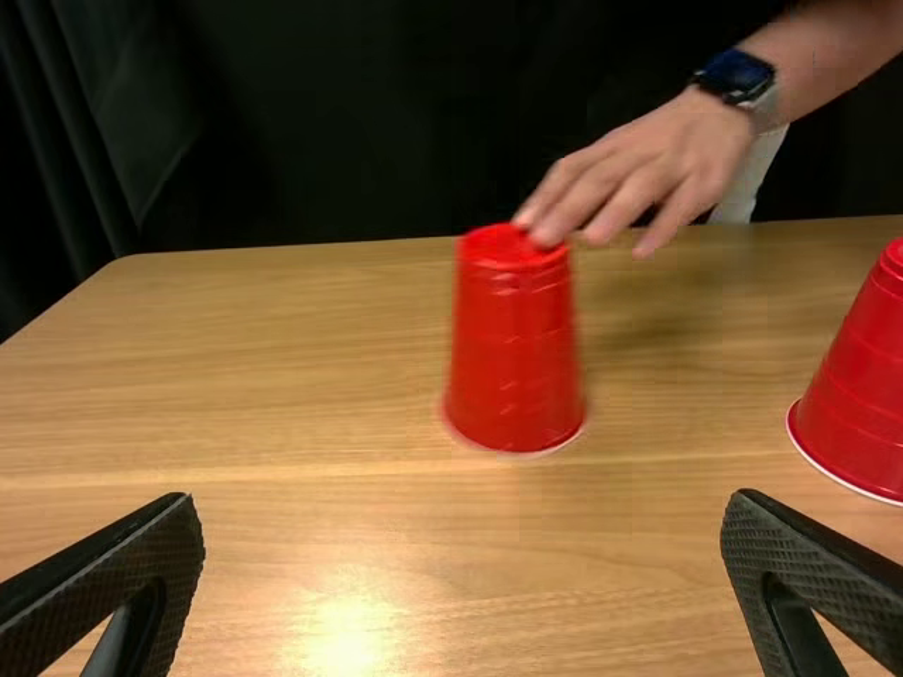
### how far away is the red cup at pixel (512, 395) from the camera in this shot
30.7 centimeters.

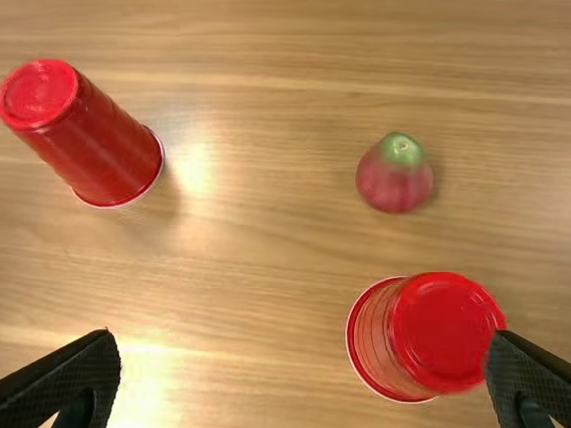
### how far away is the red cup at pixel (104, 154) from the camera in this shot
31.5 centimeters.

